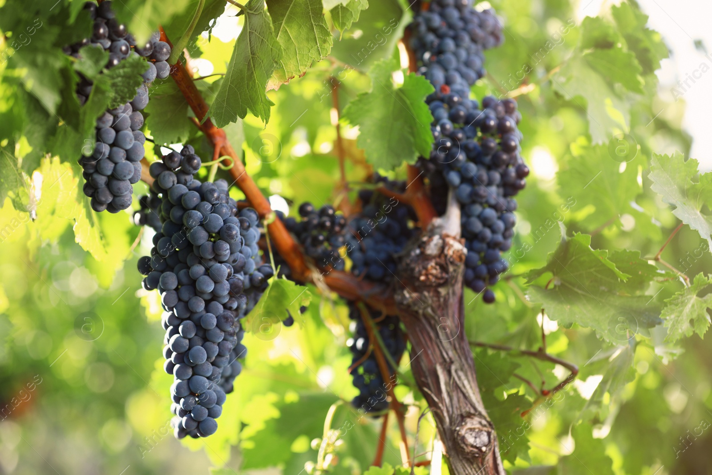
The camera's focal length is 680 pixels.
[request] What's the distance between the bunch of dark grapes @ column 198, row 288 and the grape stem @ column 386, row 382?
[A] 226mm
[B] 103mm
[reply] A
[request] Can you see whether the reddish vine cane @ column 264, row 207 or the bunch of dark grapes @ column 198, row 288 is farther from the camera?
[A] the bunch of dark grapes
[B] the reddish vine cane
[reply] B
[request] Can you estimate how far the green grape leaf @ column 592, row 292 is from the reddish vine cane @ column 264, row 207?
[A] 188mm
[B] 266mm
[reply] B
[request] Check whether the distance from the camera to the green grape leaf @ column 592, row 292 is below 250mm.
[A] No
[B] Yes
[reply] A
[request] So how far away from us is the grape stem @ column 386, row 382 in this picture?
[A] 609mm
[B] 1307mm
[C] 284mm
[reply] A
